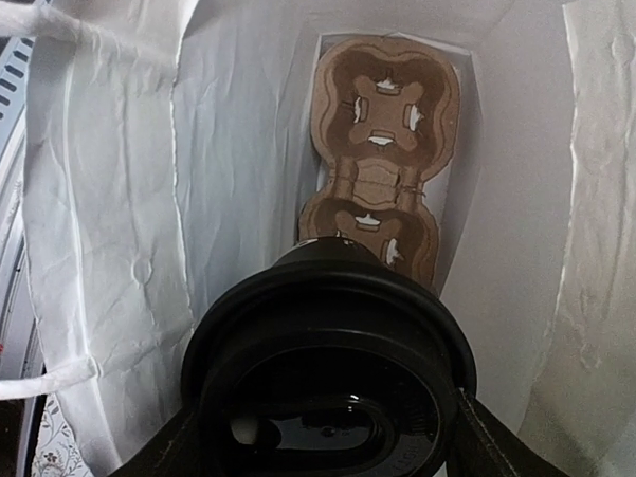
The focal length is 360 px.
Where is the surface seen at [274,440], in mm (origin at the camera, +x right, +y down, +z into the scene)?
(-12, 55, 88)

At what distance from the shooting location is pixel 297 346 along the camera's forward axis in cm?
7.8

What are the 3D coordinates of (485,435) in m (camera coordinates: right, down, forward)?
(0.039, 0.047, 0.070)

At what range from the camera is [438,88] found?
0.695ft

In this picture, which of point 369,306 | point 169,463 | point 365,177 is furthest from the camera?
point 365,177

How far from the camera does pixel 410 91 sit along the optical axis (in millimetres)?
214

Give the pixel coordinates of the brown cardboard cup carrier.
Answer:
[383,149]

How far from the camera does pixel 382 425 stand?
84mm

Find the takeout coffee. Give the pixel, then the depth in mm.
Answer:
(330, 387), 84 mm

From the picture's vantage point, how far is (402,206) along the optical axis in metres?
0.219

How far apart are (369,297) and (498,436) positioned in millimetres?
47

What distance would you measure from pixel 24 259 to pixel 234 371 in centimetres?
24.3

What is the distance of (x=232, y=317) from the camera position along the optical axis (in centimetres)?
9.2

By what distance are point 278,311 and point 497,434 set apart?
0.199 ft

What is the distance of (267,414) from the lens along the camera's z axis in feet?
0.278

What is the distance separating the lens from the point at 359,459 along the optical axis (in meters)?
0.087

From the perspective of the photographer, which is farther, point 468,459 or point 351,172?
point 351,172

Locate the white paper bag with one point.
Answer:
(113, 223)

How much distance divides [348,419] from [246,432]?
0.028 meters
